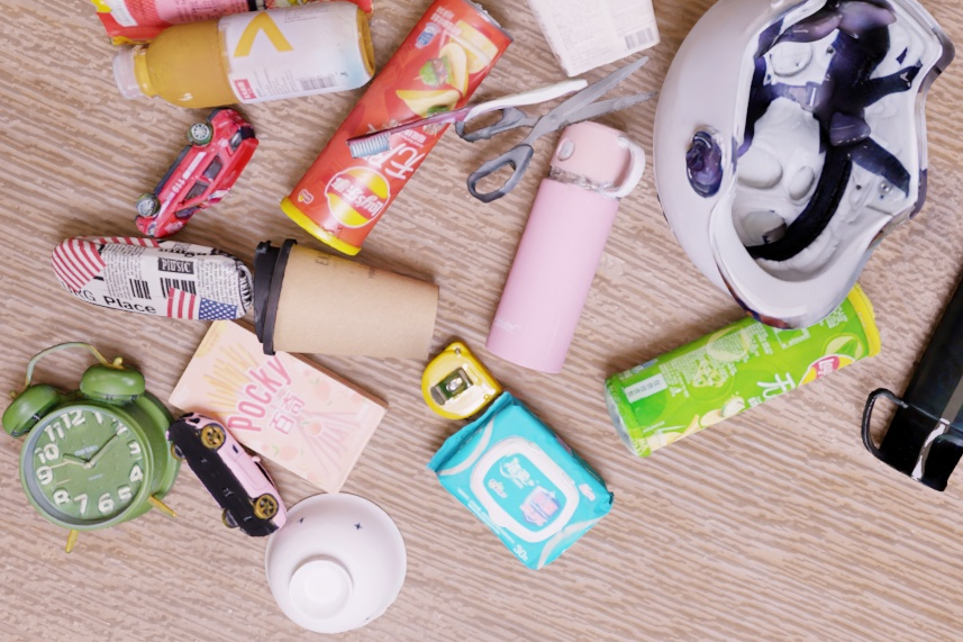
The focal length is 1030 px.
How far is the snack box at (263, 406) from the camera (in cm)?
84.3
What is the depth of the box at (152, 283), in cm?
81.4
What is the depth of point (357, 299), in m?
0.766
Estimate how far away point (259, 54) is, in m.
0.752
